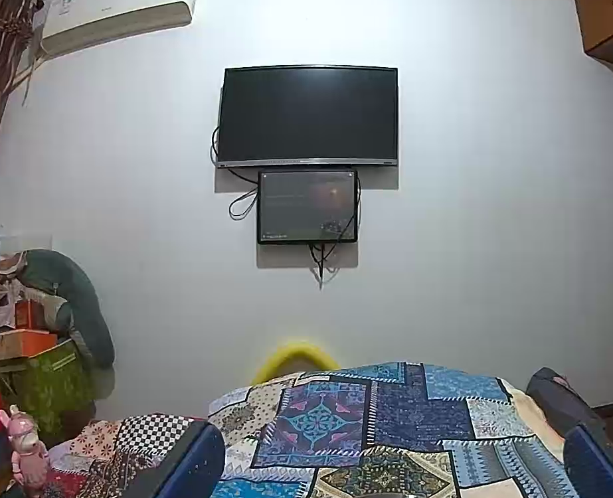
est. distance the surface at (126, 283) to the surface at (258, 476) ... 1.32 m.
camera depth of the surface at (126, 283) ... 1.70 m.
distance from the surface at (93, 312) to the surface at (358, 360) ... 1.18 m.
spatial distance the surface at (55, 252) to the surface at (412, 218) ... 1.60 m.
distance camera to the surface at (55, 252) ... 1.60 m.
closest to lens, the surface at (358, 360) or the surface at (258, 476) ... The surface at (258, 476).
